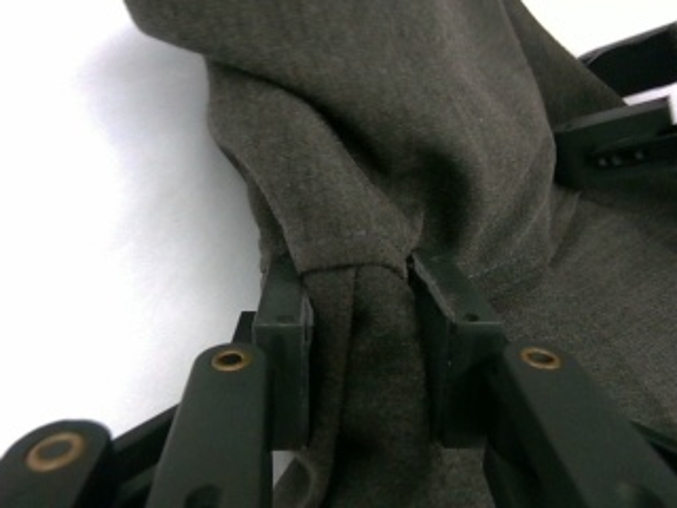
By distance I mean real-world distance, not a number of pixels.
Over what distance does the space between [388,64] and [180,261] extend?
0.087 metres

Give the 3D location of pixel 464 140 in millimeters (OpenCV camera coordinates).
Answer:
(29, -26, 108)

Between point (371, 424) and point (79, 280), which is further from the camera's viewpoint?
point (79, 280)

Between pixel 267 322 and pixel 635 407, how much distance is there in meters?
0.170

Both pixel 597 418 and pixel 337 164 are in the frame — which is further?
pixel 337 164

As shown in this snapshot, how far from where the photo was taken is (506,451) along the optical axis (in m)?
0.067

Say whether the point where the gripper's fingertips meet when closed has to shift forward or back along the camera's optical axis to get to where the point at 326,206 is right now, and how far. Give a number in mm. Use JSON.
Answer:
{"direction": "back", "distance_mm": 24}

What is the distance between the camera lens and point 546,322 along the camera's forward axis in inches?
6.75

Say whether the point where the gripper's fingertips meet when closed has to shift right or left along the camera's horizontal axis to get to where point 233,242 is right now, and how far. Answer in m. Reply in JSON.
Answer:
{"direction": "left", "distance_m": 0.040}

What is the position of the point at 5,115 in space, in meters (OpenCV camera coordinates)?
(-0.101, -0.042, 0.134)

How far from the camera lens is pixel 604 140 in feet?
0.595

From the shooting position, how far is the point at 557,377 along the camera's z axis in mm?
65

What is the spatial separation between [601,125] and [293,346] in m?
0.163

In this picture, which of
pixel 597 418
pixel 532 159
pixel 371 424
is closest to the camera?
pixel 597 418

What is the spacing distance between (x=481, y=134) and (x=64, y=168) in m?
0.121

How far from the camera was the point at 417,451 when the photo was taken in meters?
0.087

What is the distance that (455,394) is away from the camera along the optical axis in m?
0.077

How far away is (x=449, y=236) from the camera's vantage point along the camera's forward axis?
0.410 feet

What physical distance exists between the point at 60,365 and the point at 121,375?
0.016 m

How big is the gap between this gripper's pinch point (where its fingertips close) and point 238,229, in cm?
5.7

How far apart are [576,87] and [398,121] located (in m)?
0.135

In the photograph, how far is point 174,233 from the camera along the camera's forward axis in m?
0.144

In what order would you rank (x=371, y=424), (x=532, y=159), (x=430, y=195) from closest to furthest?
1. (x=371, y=424)
2. (x=430, y=195)
3. (x=532, y=159)

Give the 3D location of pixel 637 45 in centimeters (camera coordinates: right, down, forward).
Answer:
(12.9, -9.0, 20.2)

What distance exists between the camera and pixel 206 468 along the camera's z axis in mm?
49

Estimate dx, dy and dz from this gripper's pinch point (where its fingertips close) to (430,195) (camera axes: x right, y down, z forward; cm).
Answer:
(1.8, -2.2, 0.4)

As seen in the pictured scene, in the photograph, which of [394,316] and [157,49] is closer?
[394,316]
